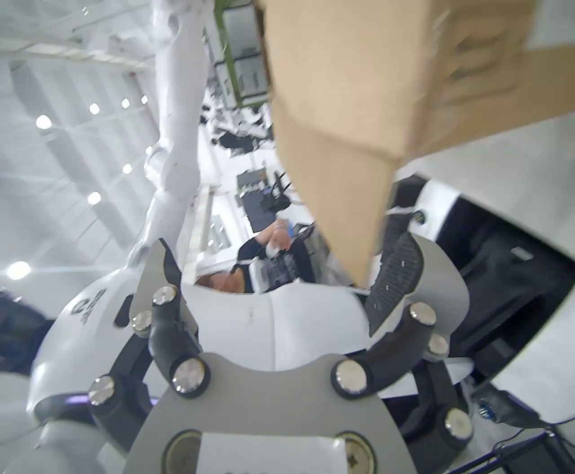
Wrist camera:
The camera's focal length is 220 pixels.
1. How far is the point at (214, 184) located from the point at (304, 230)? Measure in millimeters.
6077mm
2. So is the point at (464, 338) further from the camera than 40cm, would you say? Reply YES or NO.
YES
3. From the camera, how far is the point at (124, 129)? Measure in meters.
5.185m
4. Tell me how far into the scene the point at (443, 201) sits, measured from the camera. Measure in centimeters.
57.4cm
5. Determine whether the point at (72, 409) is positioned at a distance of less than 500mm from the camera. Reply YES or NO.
YES
